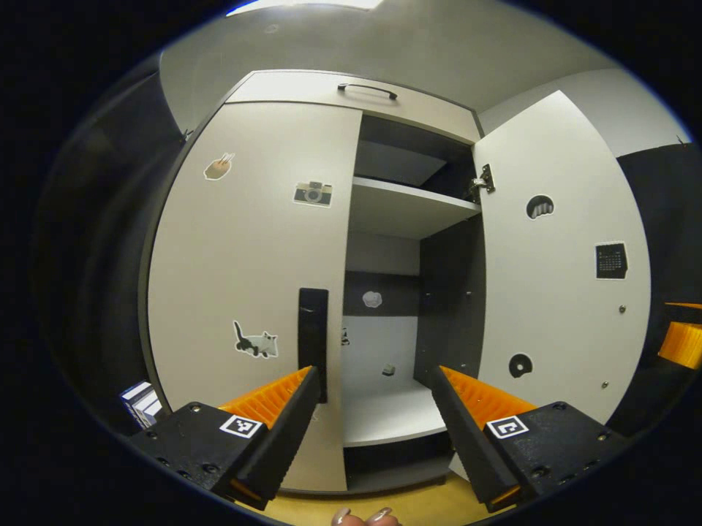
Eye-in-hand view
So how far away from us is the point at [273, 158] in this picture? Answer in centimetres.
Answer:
About 27.9 cm.
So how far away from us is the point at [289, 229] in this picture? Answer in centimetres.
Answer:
About 27.0 cm.
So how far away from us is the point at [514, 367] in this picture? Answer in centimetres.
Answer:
About 23.7 cm.
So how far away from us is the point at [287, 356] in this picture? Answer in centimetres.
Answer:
About 24.6 cm.
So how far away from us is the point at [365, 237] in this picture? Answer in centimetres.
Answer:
About 62.2 cm.
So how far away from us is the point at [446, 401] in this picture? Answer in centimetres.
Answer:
About 10.6 cm.
